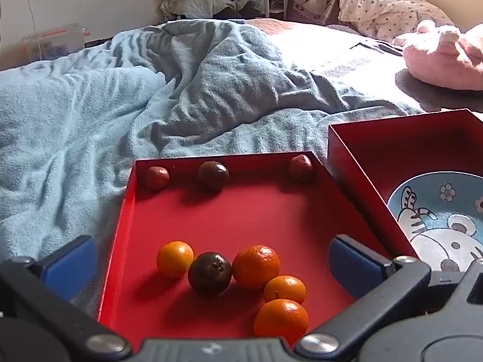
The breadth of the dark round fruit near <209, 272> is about 3.6 cm.
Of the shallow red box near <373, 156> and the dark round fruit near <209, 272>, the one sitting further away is the shallow red box.
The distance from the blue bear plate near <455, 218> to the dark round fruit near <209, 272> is 29.1 cm.
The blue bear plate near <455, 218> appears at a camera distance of 35.0 cm.
